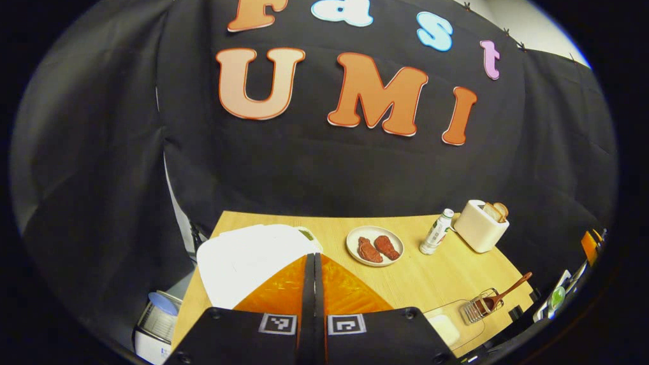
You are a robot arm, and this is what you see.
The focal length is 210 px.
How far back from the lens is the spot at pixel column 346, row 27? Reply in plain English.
About 45 cm from the camera.
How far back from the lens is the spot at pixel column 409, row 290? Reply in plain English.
About 40 cm from the camera.
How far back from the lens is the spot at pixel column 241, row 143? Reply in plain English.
About 61 cm from the camera.
